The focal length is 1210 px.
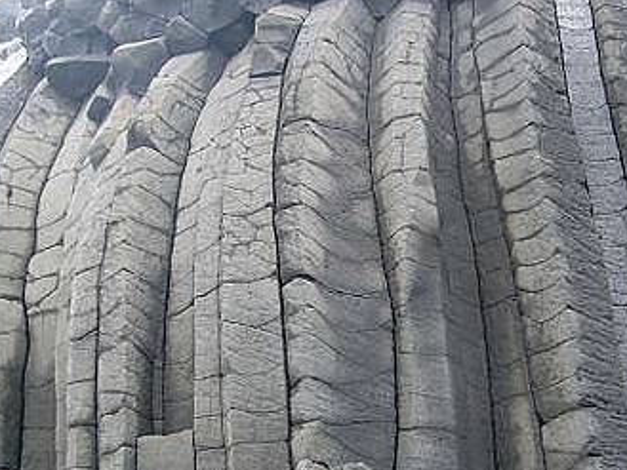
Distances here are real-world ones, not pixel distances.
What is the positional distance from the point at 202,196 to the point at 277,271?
2.11 metres

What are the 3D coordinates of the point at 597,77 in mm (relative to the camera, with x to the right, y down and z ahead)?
(3860, -2152, 16592)

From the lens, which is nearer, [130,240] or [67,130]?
[130,240]

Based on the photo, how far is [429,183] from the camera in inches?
584

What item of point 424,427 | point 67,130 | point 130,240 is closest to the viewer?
point 424,427

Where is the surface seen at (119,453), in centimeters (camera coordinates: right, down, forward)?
(-230, 259, 1422)

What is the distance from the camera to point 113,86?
20030 millimetres

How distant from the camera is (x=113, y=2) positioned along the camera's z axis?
20443 millimetres

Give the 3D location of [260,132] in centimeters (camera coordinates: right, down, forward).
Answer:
(-70, -135, 1590)

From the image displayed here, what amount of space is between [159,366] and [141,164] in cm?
309

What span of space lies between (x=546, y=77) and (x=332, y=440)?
6.01m

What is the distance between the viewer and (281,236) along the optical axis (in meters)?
14.5

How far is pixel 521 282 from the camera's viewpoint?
14.3 meters

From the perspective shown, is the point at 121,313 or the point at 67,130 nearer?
the point at 121,313

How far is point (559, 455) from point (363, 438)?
211 centimetres

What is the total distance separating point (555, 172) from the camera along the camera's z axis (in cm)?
1499

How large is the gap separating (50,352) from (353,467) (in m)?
6.39

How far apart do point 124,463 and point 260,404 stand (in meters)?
1.97

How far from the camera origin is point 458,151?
15932 mm

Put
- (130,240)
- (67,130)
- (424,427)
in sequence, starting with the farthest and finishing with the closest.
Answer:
(67,130)
(130,240)
(424,427)

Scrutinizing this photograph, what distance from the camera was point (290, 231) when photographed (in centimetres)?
1449

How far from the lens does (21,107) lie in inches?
840

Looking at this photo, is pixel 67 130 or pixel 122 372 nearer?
pixel 122 372
